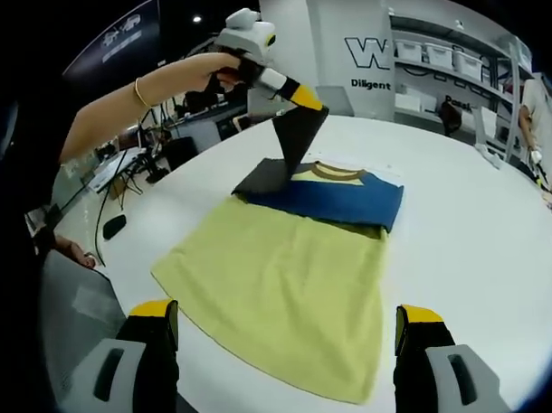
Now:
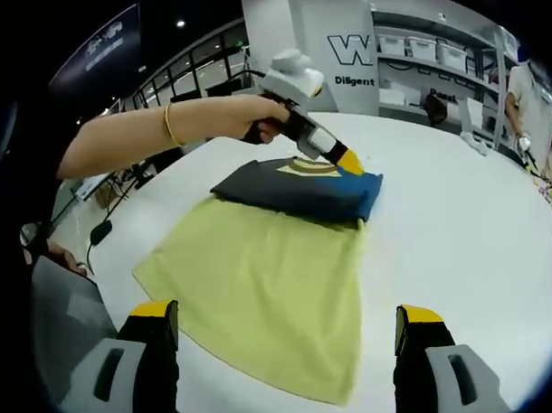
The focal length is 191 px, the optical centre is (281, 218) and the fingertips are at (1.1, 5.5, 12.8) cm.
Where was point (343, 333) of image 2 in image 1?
[366, 339]
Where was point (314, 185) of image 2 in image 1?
[338, 192]
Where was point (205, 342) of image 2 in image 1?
[228, 343]
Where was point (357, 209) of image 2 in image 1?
[380, 219]
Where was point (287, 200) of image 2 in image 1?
[311, 205]
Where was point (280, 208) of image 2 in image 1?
[304, 213]
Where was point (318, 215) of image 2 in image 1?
[342, 223]
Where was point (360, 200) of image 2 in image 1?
[383, 210]
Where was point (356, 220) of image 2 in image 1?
[380, 230]
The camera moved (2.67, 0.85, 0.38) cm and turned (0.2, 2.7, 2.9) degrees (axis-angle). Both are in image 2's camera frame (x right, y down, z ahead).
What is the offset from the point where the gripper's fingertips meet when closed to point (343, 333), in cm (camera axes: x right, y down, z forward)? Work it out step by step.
In image 1: (366, 339)
Lens distortion: too large to triangulate
Estimated depth ≈ 16.1 cm
Right of the camera ≈ 6.2 cm
Down from the camera ≈ 11.7 cm
From the fingertips = (right, down, depth) - fingertips = (6.2, 11.7, 16.1) - (1.1, 5.5, 12.8) = (5.1, 6.2, 3.3) cm
If I closed now, would that point be between the fingertips? no
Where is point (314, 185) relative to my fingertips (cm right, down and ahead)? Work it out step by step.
In image 1: (338, 192)
Lens distortion: too large to triangulate
Estimated depth ≈ 36.1 cm
Right of the camera ≈ 6.3 cm
Down from the camera ≈ -6.4 cm
From the fingertips = (right, down, depth) - fingertips = (6.3, -6.4, 36.1) - (1.1, 5.5, 12.8) = (5.2, -11.9, 23.3) cm
If I closed now, would that point be between the fingertips? no
